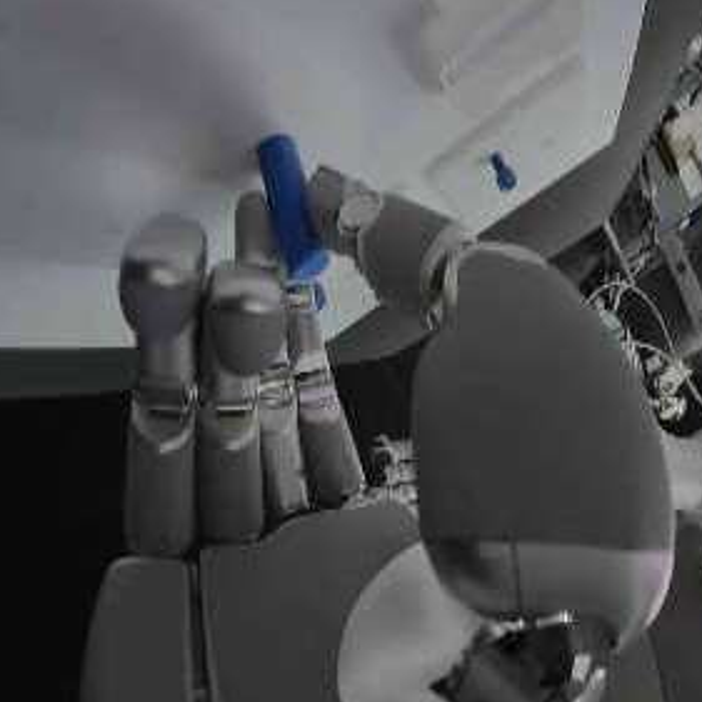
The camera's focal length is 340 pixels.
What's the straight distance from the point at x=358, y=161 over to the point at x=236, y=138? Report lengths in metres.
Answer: 0.065 metres.
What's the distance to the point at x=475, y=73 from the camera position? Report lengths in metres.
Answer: 0.130 metres.
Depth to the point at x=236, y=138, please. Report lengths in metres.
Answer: 0.118 metres.
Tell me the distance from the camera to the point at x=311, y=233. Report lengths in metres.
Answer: 0.106 metres.
